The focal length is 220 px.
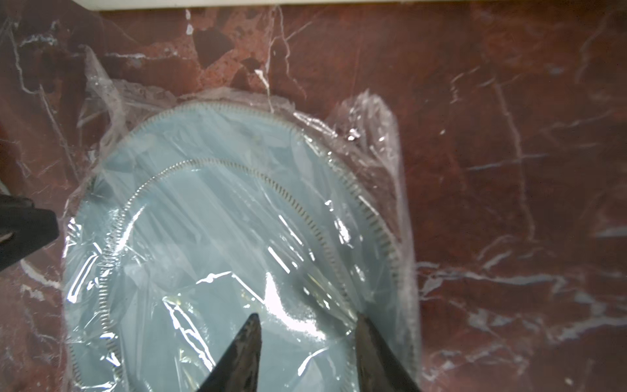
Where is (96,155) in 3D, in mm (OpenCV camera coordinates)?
(-164, -31, 172)

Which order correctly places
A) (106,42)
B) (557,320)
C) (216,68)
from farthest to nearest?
(106,42) > (216,68) > (557,320)

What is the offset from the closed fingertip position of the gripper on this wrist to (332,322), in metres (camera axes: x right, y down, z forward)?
(0.013, 0.008, 0.014)

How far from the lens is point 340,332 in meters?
0.11

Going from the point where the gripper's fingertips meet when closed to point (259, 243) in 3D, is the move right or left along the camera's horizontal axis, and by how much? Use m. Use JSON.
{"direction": "left", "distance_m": 0.026}

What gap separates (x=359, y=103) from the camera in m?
0.11

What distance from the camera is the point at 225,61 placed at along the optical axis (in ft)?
0.45

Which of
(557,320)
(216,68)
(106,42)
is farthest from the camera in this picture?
(106,42)

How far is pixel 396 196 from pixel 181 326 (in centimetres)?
14.4

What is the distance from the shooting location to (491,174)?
96 mm

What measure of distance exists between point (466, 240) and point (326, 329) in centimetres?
7.7

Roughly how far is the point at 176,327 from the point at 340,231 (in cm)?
11.7

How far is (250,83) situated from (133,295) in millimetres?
148

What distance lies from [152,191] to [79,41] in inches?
5.88

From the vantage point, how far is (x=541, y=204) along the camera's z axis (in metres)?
0.09

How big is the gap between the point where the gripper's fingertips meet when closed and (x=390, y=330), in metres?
0.04

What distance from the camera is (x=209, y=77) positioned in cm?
14.0

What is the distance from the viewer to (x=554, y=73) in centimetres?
8.9

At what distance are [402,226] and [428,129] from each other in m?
0.04

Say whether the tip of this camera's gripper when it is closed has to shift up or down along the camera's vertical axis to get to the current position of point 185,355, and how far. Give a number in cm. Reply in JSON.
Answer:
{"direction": "down", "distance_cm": 4.0}

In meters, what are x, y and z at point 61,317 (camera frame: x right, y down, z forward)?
(-0.210, 0.096, 0.189)

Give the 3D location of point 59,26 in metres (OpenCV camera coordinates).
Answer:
(-0.206, -0.134, 0.184)

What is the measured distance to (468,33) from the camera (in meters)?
0.10

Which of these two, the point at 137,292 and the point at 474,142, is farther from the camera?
the point at 137,292

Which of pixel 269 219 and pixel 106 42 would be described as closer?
pixel 269 219

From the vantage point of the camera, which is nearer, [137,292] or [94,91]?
[137,292]

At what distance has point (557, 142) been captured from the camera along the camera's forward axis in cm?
8.9
